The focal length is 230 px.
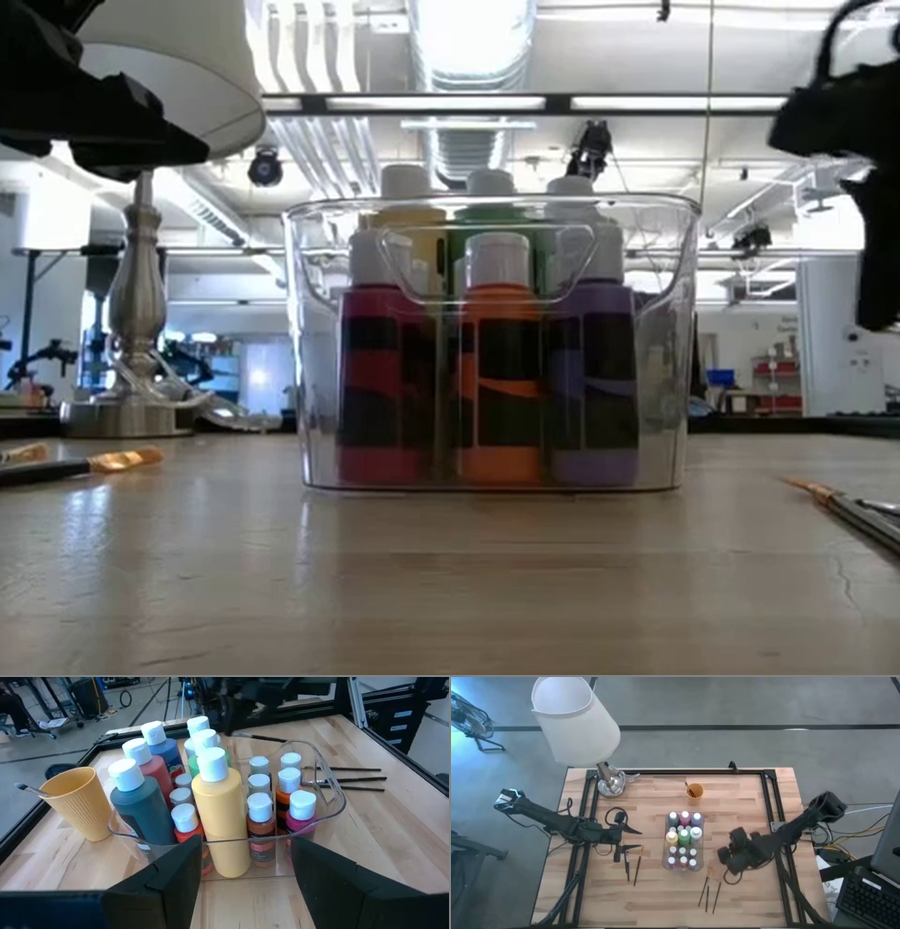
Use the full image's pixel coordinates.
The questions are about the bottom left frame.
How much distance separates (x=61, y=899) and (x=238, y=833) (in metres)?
0.21

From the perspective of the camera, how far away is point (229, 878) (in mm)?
294

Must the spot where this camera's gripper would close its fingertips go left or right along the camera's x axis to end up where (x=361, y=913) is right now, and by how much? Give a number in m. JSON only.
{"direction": "right", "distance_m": 0.025}

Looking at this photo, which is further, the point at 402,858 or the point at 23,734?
the point at 23,734

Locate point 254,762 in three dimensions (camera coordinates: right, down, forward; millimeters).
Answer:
(37, -57, 306)

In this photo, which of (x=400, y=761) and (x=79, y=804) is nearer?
(x=79, y=804)

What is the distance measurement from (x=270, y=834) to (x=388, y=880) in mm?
190

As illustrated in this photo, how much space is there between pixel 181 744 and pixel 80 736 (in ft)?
11.25

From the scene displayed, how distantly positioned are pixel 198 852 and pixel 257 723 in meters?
0.63

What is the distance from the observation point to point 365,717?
570mm

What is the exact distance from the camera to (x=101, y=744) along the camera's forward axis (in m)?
0.69

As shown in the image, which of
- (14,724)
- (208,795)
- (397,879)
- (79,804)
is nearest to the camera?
(208,795)

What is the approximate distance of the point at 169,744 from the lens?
11.96 inches

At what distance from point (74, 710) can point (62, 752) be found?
3.852 ft

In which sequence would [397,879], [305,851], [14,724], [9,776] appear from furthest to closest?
1. [14,724]
2. [9,776]
3. [397,879]
4. [305,851]

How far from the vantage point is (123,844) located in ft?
1.21

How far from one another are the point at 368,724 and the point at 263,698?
0.49 metres

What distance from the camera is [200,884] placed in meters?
0.29

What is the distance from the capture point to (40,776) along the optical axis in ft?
8.32

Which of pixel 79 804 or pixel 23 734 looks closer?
pixel 79 804

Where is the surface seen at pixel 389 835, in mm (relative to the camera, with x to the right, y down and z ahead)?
(224, 42, 308)

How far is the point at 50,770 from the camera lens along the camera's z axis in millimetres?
556

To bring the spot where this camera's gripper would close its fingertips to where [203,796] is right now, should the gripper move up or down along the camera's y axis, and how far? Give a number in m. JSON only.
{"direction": "up", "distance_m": 0.027}

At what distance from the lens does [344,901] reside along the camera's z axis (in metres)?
0.07

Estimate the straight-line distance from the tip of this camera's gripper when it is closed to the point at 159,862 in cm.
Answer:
4.7

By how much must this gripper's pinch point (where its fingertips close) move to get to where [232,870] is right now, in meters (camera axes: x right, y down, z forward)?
(-0.003, 0.060, 0.167)

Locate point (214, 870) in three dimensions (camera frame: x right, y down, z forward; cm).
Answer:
(-1.6, 8.3, 29.2)
